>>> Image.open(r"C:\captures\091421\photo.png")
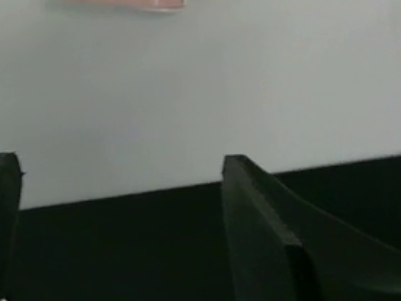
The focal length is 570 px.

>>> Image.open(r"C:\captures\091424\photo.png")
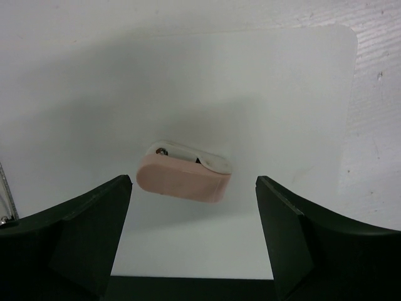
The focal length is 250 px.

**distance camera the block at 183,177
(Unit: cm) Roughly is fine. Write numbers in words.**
sixteen centimetres

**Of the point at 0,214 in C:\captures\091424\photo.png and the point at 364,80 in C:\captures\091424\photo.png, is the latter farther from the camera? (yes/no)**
no

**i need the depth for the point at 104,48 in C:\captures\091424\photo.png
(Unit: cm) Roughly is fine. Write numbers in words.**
seventeen centimetres

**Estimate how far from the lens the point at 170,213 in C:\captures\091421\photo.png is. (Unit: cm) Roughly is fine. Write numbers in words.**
thirty-two centimetres

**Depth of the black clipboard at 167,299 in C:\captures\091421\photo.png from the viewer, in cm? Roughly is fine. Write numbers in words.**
thirty-four centimetres

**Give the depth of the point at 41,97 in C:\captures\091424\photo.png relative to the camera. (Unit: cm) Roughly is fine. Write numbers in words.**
eighteen centimetres

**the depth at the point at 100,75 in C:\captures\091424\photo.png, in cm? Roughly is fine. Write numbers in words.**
seventeen centimetres

